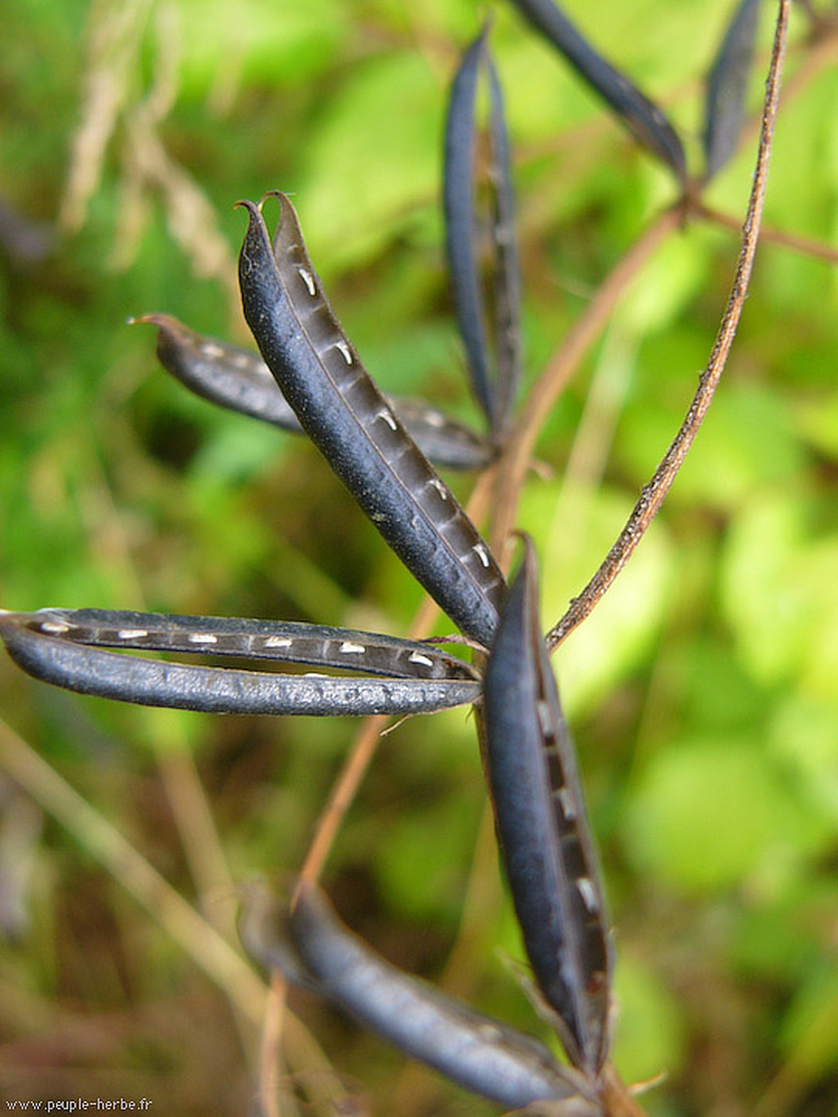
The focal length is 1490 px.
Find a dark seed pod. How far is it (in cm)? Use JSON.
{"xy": [548, 830], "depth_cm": 7.0}
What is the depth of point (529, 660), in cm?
6.7
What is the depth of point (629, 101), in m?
0.096
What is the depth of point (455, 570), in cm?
7.5
